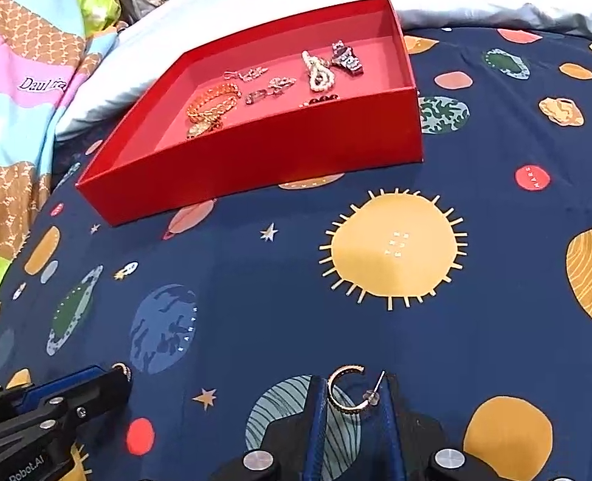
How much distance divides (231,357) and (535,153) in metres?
0.201

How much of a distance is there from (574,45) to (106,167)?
1.498 ft

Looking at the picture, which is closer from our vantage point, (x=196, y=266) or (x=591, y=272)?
(x=591, y=272)

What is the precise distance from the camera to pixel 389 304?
15.7 centimetres

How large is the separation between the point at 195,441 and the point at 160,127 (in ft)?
0.997

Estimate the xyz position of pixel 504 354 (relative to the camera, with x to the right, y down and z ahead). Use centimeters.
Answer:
(8.0, 4.3, 12.5)

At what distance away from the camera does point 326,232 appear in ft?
0.640

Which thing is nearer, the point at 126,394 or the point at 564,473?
the point at 564,473

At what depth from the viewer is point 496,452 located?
10.3 centimetres

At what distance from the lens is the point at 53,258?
301 millimetres

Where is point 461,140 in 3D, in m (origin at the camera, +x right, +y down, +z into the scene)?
(0.098, -0.064, 0.210)

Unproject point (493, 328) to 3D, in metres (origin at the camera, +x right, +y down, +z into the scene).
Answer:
(0.079, 0.034, 0.133)

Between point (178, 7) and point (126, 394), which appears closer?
point (126, 394)

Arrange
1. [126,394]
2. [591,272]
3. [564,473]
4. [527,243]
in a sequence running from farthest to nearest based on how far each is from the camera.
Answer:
1. [126,394]
2. [527,243]
3. [591,272]
4. [564,473]

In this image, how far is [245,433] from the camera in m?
0.142

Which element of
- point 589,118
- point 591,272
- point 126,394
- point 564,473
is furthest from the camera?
point 589,118

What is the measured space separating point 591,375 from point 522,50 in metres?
0.306

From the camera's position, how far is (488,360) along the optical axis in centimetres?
12.6

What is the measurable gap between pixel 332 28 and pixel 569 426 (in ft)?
1.314

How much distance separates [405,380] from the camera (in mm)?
134

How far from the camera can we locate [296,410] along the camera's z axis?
142mm

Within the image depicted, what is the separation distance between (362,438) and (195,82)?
16.60 inches

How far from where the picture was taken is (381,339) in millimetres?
148
